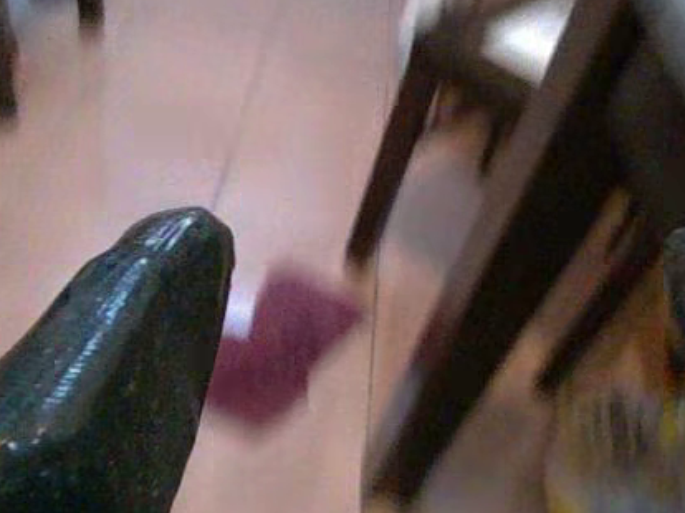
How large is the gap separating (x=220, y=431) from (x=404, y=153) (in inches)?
17.14

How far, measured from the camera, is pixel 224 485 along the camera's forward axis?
828 mm

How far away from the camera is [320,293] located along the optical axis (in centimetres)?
105.8

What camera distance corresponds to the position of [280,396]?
0.919 m

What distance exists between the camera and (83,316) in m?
0.071

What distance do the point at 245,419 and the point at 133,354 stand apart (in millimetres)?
848

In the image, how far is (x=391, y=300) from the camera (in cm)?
107.9

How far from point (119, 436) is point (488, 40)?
854 millimetres

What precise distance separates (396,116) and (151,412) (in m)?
0.826

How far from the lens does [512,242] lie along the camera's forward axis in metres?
0.479

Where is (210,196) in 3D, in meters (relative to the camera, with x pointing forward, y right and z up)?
(1.176, -0.226, 0.105)

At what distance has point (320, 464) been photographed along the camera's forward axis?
86.6 cm

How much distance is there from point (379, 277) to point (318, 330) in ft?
0.529

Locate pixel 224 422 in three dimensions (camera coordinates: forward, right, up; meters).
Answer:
(0.880, -0.150, -0.212)

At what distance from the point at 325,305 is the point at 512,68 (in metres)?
0.455

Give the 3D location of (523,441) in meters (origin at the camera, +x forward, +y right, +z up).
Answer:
(0.932, 0.256, -0.259)

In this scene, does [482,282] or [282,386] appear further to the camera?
[282,386]

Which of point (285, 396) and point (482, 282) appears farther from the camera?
point (285, 396)

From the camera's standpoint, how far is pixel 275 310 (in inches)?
40.03

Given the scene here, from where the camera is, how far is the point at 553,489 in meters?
0.817
